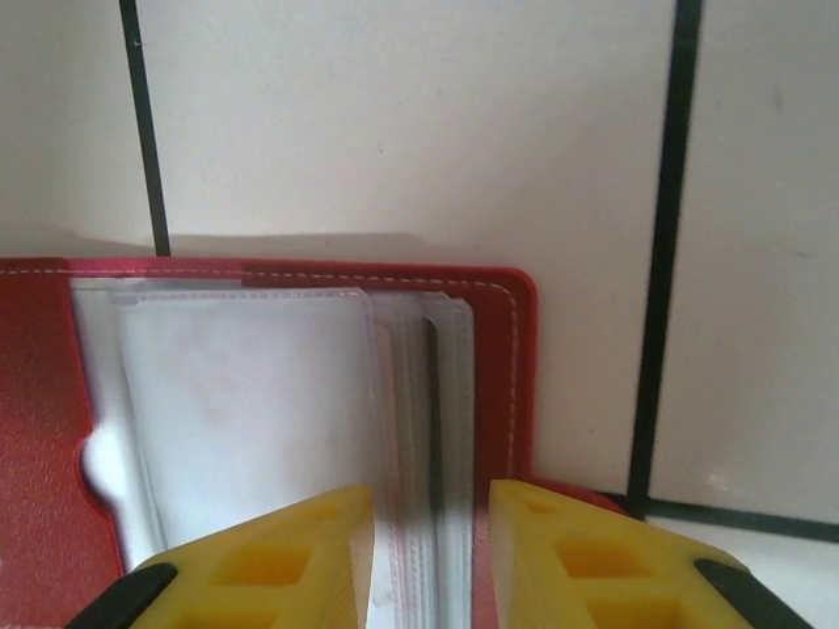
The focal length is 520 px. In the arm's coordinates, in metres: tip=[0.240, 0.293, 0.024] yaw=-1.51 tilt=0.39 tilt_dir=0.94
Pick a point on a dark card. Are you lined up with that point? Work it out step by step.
Dark card: at (434, 393)
Where the gripper would land: (438, 495)
Error right in the image ~ -0.001 m
Error up in the image ~ 0.020 m
Image right, in the arm's axes = (cos(yaw), sin(yaw)) = (cos(-1.51), sin(-1.51)) = (0.061, -0.998)
Image up, in the arm's axes = (-sin(yaw), cos(yaw)) = (0.998, 0.061)
Move = error right * image right + error up * image up = -0.001 * (0.061, -0.998) + 0.020 * (0.998, 0.061) = (0.020, 0.002) m
Goal = tip + move = (0.240, 0.293) + (0.020, 0.002) = (0.260, 0.295) m
Distance to move = sqrt(0.020**2 + 0.002**2) = 0.02010 m
Lined up (within 0.02 m)? 0.02010 >= 0.02, so no
